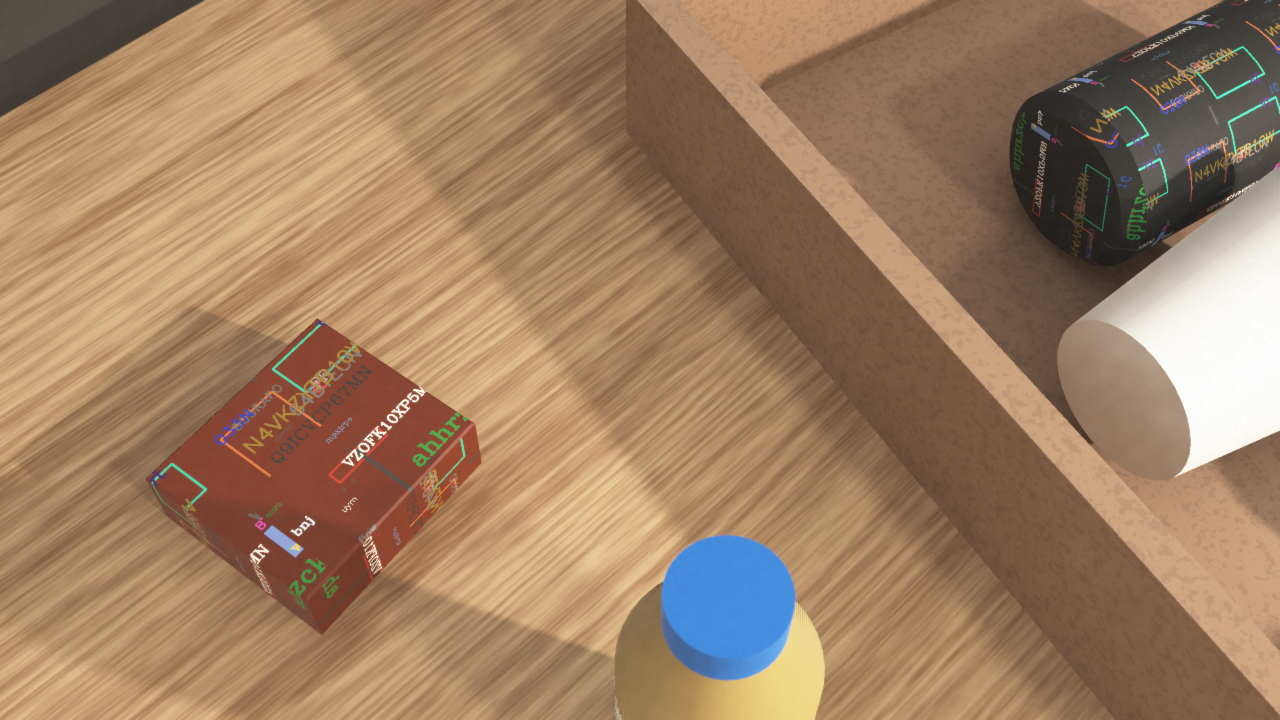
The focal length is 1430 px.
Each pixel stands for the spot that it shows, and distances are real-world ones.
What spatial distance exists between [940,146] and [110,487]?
1.099ft

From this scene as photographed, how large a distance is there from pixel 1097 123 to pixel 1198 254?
0.202 feet

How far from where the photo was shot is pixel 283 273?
536 mm

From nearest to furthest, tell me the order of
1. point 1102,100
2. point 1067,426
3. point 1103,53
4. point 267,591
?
point 1067,426, point 267,591, point 1102,100, point 1103,53

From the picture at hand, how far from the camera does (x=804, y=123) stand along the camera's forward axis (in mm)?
575

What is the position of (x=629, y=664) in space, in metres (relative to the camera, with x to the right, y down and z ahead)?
(-0.003, 0.074, 0.347)

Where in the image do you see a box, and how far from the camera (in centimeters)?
(317, 473), 45.7 centimeters

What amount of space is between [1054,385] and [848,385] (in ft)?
0.241

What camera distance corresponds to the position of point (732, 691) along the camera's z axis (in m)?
0.329

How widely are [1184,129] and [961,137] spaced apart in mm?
101

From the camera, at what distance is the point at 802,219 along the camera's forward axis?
0.474 meters

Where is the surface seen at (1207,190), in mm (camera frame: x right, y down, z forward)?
(198, -59, 500)

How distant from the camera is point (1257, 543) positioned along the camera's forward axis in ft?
1.549

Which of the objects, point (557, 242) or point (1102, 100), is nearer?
point (1102, 100)

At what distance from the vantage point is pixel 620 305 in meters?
0.528

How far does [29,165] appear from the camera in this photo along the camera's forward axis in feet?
1.852

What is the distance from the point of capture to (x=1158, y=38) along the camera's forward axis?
20.40 inches

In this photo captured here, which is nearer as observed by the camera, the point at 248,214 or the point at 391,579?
the point at 391,579
